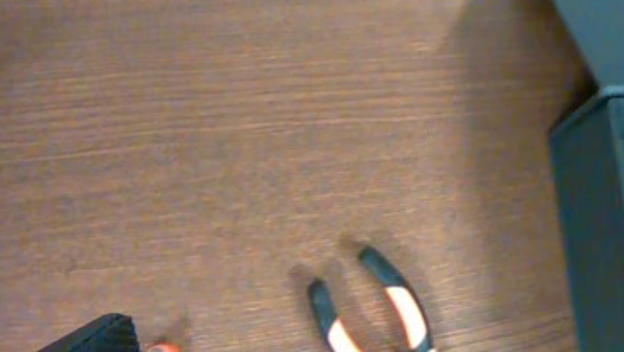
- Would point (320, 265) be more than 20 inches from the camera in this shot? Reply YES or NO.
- NO.
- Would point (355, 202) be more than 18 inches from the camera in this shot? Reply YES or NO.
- NO.
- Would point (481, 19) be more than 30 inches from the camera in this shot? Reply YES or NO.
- NO.
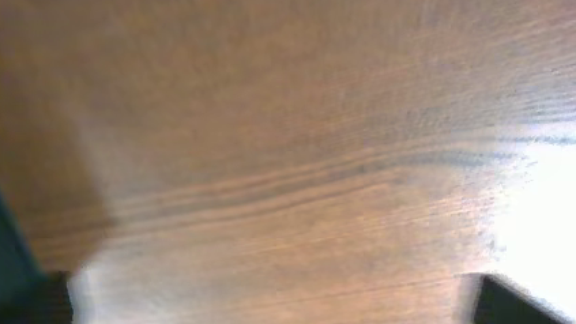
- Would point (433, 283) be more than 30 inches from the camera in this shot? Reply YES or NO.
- NO.
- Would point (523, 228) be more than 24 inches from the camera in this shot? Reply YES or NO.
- NO.
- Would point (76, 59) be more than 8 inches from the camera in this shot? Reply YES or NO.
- YES.
